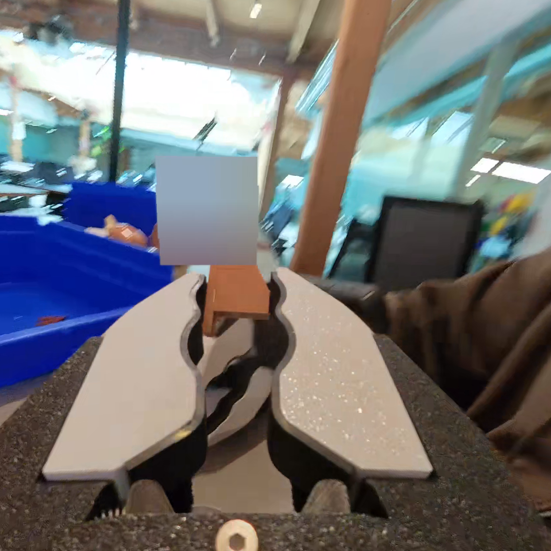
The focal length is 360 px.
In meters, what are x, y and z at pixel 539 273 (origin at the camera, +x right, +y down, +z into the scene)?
(0.267, 0.002, 0.397)

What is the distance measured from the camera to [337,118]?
5.891 feet

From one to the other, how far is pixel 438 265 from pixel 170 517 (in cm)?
102.5

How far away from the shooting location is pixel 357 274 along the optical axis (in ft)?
6.12

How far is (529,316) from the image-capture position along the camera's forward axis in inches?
15.51

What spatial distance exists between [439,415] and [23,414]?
85 millimetres

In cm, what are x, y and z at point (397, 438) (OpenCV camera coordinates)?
(2.3, 3.2, 6.9)

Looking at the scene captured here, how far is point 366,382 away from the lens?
0.265 feet

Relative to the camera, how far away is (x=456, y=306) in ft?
1.50

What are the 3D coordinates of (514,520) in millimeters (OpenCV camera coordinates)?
(37, 39, 57)

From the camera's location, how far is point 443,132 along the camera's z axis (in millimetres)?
3837

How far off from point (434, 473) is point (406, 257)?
39.18 inches

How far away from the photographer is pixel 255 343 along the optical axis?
0.30 m

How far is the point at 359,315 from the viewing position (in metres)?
0.27

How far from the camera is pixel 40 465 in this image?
57 millimetres
